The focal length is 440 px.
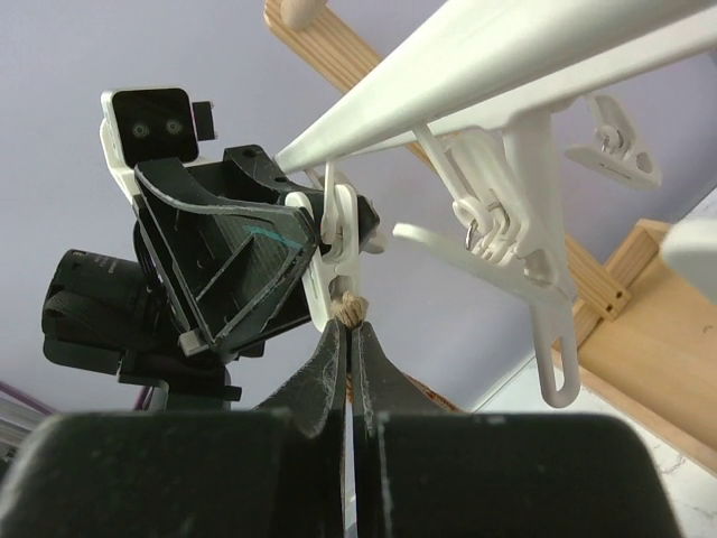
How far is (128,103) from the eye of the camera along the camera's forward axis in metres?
0.240

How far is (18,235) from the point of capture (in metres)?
0.516

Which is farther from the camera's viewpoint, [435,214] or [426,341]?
[426,341]

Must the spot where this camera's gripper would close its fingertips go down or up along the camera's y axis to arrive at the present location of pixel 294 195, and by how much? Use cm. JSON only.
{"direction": "up", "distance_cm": 4.8}

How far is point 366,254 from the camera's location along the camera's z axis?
2.052ft

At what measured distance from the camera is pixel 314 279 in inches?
6.51

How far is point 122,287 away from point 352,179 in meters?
0.362

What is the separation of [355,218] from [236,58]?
0.416 m

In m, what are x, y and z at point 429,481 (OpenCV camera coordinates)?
(0.005, 0.015, 0.031)

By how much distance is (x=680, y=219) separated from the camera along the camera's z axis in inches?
25.18

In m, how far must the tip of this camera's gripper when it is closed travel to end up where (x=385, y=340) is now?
0.553

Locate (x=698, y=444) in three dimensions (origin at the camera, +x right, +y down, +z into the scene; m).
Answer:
(0.341, 0.174, 0.433)

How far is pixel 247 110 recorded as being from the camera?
1.672 feet

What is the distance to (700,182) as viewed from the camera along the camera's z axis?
0.651 metres

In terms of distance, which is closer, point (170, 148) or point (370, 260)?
point (170, 148)

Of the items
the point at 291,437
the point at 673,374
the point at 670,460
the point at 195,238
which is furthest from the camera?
the point at 673,374

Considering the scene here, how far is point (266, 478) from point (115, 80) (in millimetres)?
555

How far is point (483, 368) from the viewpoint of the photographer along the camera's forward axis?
2.450ft

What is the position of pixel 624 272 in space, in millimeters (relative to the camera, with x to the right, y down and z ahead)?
(374, 4, 606)

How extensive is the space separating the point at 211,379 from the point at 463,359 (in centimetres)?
52.0

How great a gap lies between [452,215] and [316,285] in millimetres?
487

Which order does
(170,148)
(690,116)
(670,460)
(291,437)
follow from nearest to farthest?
(291,437)
(170,148)
(670,460)
(690,116)

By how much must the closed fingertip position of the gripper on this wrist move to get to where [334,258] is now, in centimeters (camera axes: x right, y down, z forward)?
(-0.6, -2.5, 1.7)

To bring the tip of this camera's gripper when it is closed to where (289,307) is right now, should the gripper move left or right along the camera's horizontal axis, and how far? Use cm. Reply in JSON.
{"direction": "left", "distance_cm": 3.0}

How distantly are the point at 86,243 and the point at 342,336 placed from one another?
0.524m

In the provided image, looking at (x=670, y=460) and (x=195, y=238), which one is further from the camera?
(x=670, y=460)

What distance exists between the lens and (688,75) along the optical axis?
0.595m
